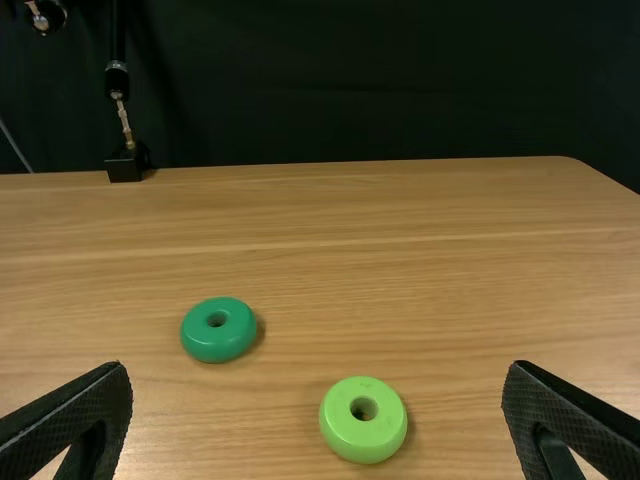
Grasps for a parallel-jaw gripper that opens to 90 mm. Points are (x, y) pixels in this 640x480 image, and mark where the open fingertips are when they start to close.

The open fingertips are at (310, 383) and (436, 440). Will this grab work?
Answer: Yes

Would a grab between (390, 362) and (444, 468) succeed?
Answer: No

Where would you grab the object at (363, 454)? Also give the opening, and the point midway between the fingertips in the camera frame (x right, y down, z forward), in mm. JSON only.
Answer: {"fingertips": [[303, 417], [423, 437]], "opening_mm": 75, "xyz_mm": [30, 115, 240]}

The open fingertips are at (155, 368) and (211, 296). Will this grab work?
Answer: No

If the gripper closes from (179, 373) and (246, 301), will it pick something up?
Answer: Yes

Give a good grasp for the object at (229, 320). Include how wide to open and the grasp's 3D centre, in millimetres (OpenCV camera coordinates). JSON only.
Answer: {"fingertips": [[168, 348], [269, 323]], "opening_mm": 79, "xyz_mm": [-73, 74, 305]}

